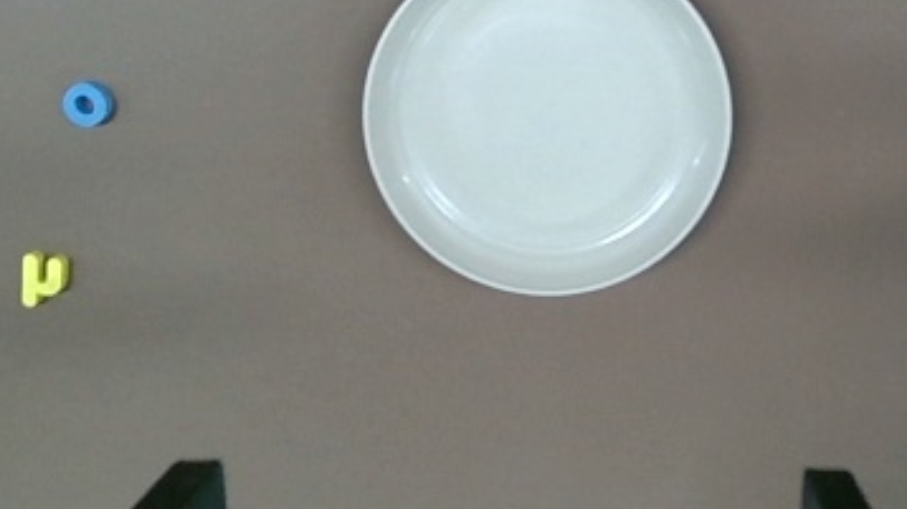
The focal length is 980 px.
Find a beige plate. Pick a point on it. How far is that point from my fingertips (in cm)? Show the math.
Where the fingertips would meet: pixel (521, 489), depth ≈ 16.4 cm
Beige plate: pixel (548, 117), depth ≈ 54.8 cm
Ahead = object depth − fingertip depth = 54.8 − 16.4 = 38.4 cm
Right of the fingertips ≈ -1.0 cm
Down from the fingertips ≈ -6.8 cm
Distance = √(ahead² + right² + down²) = √(38.4² + (-1.0)² + (-6.8)²) = 39.0 cm
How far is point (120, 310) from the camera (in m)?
0.587
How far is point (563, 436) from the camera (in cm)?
59.8
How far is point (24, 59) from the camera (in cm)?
55.3
